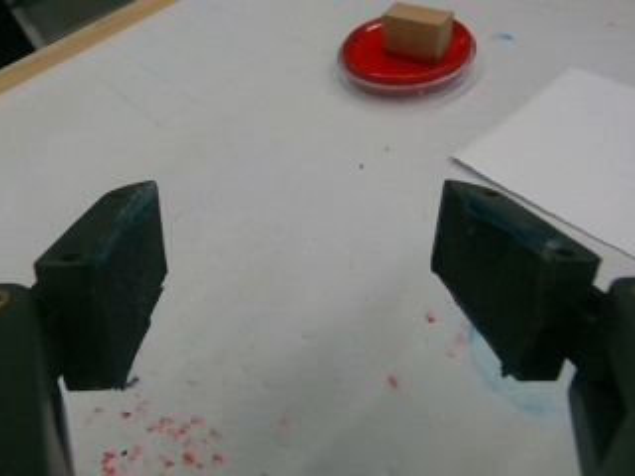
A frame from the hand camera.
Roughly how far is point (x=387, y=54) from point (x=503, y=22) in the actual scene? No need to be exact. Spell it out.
Nine centimetres.
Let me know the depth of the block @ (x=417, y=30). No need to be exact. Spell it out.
Twenty-four centimetres.
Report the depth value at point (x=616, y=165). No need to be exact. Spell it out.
Twenty-one centimetres.
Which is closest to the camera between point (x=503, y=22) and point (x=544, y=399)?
Point (x=544, y=399).
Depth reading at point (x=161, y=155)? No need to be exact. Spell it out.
Twenty-five centimetres.
